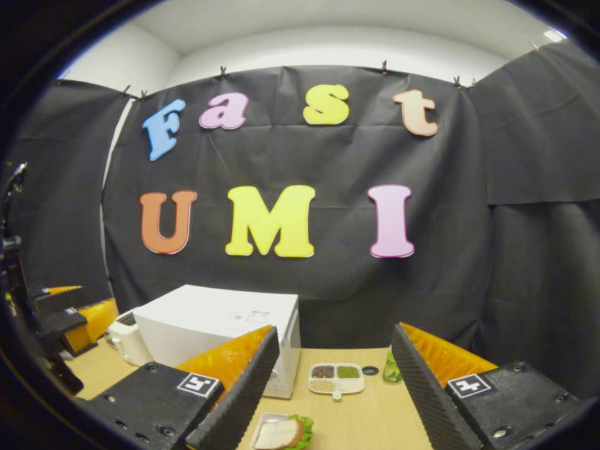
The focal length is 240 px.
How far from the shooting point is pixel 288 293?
0.860m

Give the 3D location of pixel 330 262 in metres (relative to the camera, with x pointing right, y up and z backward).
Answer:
(0.112, -0.159, -0.840)

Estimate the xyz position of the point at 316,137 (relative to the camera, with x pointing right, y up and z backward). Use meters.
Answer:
(0.055, 0.405, -0.869)

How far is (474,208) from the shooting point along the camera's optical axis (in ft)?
2.363

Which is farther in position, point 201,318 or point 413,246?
point 413,246

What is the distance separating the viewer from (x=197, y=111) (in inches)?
35.87

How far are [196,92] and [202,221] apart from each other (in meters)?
0.783

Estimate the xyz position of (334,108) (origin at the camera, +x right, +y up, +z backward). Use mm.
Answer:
(128, 566, -848)

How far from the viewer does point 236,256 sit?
0.888m

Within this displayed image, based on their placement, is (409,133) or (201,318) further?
(409,133)

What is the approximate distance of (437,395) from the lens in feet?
0.171

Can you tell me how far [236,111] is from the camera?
0.890 metres

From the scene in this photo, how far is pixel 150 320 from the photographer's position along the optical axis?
1.507ft

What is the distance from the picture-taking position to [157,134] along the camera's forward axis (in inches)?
36.62

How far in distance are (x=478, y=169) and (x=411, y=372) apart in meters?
0.985

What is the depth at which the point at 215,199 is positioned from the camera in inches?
35.16

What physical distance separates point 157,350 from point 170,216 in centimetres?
66.0

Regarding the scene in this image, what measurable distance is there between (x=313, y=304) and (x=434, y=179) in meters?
0.728

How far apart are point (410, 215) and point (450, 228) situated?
184 millimetres

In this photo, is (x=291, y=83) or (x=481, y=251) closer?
(x=481, y=251)

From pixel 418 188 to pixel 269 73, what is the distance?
3.002ft
